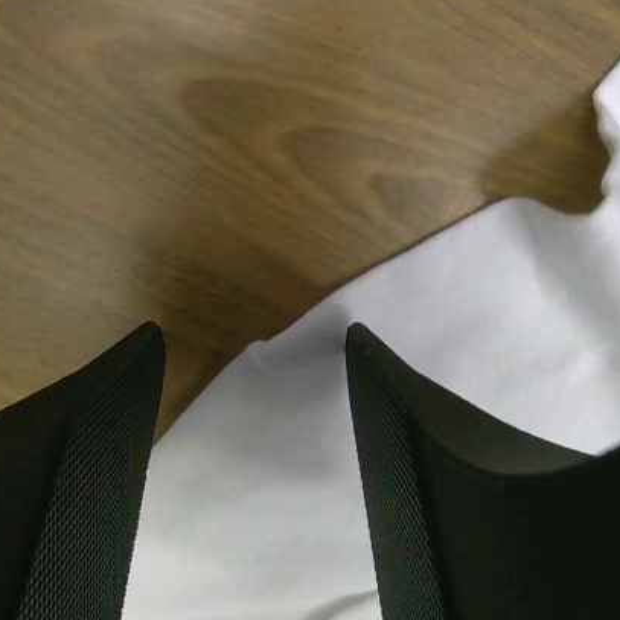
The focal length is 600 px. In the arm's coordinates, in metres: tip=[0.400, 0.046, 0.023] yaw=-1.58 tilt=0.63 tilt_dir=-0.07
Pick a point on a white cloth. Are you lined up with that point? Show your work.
White cloth: pixel (599, 329)
Going straight down, the gripper lands at: (251, 327)
Offset right in the image ~ 0.092 m
Offset up in the image ~ -0.001 m
Image right, in the arm's axes = (cos(yaw), sin(yaw)) = (cos(-1.58), sin(-1.58)) = (-0.009, -1.000)
Image up, in the arm's axes = (-sin(yaw), cos(yaw)) = (1.000, -0.009)
Move = offset right * image right + offset up * image up = 0.092 * (-0.009, -1.000) + (-0.001) * (1.000, -0.009) = (-0.002, -0.092) m
Target = tip + move = (0.400, 0.046) + (-0.002, -0.092) = (0.398, -0.046) m
Distance to move = sqrt((-0.002)**2 + (-0.092)**2) = 0.092 m
Lined up (within 0.02 m)? 0.092 >= 0.02, so no
